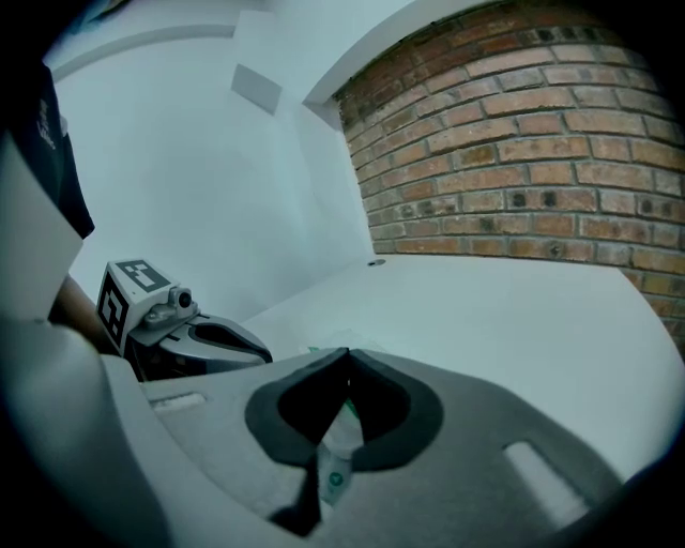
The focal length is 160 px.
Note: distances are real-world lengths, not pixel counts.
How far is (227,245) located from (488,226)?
0.718 metres

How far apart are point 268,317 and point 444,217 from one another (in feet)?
1.857

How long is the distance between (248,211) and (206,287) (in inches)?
10.02

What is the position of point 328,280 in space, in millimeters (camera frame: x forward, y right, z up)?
(529, -61, -28)

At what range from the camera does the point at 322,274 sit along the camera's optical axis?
1.863 feet

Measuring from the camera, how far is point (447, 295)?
11.17 inches

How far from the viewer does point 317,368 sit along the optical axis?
0.077 meters

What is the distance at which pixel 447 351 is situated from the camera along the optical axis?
177 millimetres

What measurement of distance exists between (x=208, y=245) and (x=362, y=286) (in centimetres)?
44.9

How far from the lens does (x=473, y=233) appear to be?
377 millimetres

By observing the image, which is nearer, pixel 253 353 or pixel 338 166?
pixel 253 353

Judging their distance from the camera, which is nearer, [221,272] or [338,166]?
[221,272]

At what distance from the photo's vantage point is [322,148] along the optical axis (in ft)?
1.671

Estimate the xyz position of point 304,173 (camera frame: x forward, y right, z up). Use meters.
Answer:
(0.490, -0.143, 0.334)

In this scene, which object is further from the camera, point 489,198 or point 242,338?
point 489,198

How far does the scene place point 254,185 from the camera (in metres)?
0.419

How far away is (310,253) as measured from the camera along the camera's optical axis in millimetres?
536

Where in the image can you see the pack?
[333, 451]
